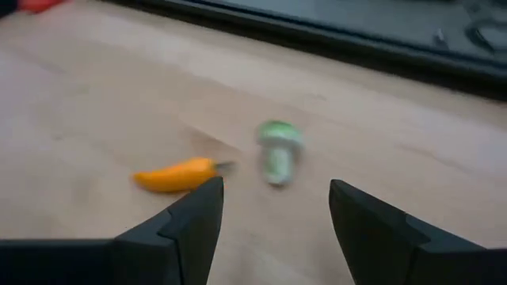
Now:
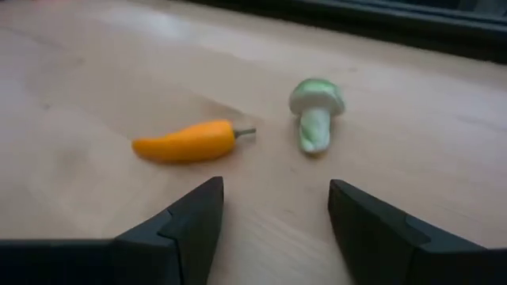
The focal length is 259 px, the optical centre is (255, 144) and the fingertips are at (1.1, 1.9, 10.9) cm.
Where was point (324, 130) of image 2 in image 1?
[285, 166]
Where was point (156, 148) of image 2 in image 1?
[153, 182]
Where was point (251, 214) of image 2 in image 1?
[229, 237]
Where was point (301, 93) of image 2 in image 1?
[267, 135]
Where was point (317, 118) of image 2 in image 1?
[280, 156]
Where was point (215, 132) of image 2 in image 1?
[200, 168]
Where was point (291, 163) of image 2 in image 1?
[260, 192]
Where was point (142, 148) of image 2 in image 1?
[142, 182]
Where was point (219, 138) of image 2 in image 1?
[202, 172]
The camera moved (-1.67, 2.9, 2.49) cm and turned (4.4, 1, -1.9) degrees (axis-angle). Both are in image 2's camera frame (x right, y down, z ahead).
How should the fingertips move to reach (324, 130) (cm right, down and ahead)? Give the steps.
In image 1: (285, 166)
Lens distortion: small
Corrected for the turn = (285, 166) rotated by (-4.4, -1, 1.9) degrees = (280, 187)
Parallax in y = 187 − 130 = 57 px
Pixels from centre = 187 − 144 = 43 px
Depth = (focal length × move down − pixels from centre × move ahead) / parallax = (259 × 2.9 − 43 × 2.49) / 57 = (751.1 − 107.07) / 57 = 644.03 / 57 = 11.3 cm
Right of the camera = (x − centre x) × depth / focal length = (324 − 255) × 11.3 / 259 = 3.0 cm
Down from the camera = (y − centre y) × depth / focal length = (130 − 144) × 11.3 / 259 = -0.6 cm
From the fingertips = (right, down, depth) − fingertips = (3.0, -0.6, 11.3) − (1.1, 1.9, 10.9) = (1.9, -2.5, 0.4) cm
Would the fingertips close on that exact spot? no
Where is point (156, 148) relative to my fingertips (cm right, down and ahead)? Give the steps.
In image 1: (153, 182)
Lens distortion: small
Corrected for the turn = (153, 182) rotated by (-4.4, -1, 1.9) degrees = (145, 199)
Parallax in y = 199 − 148 = 51 px
Pixels from centre = 199 − 144 = 55 px
Depth = (focal length × move down − pixels from centre × move ahead) / parallax = (259 × 2.9 − 55 × 2.49) / 51 = (751.1 − 136.95) / 51 = 614.15 / 51 = 12.0 cm
Right of the camera = (x − centre x) × depth / focal length = (156 − 255) × 12.0 / 259 = -4.6 cm
Down from the camera = (y − centre y) × depth / focal length = (148 − 144) × 12.0 / 259 = 0.2 cm
From the fingertips = (right, down, depth) − fingertips = (-4.6, 0.2, 12.0) − (1.1, 1.9, 10.9) = (-5.7, -1.7, 1.1) cm
Would the fingertips close on that exact spot? no
